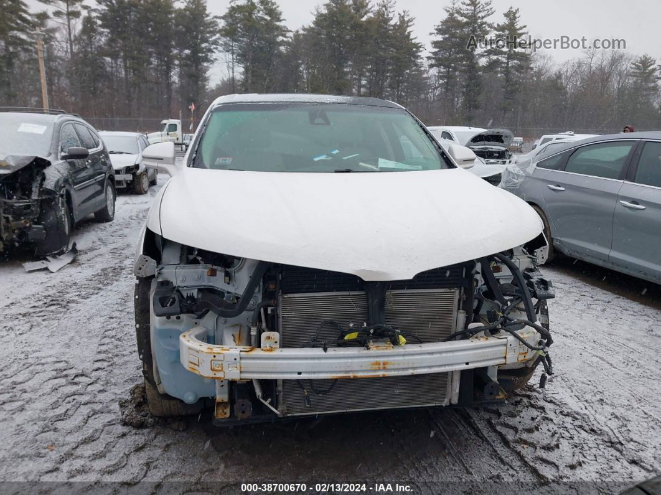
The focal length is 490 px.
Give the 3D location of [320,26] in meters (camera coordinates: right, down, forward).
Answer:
(-0.76, -17.52, 38.53)

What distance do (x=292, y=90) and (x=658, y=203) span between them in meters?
37.4

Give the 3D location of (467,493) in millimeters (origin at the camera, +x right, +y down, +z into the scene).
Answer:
(641, 1153, 2279)

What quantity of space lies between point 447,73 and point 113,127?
28.9 m

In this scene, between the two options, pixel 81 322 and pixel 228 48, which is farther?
pixel 228 48

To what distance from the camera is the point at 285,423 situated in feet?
9.15

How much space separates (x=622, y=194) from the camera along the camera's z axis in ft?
16.2

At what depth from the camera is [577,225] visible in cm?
543

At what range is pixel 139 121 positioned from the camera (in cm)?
4334

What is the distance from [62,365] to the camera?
335 centimetres

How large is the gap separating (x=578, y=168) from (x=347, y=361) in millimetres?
4761

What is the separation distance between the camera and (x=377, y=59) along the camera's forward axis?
39.6 meters

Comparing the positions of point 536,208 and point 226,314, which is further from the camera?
point 536,208

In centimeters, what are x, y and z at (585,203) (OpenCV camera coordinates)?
(279, -48, 533)

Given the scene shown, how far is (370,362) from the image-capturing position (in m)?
2.11

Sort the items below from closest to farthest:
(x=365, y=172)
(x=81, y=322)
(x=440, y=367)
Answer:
(x=440, y=367) < (x=365, y=172) < (x=81, y=322)

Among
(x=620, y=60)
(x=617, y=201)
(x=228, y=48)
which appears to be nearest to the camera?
(x=617, y=201)

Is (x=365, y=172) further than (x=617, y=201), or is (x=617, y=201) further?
(x=617, y=201)

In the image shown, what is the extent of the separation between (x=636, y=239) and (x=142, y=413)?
4619 millimetres

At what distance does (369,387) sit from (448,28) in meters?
41.0

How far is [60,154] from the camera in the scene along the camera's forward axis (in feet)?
20.9

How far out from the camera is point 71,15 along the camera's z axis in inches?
1559

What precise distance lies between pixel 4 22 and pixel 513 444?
41.7 metres
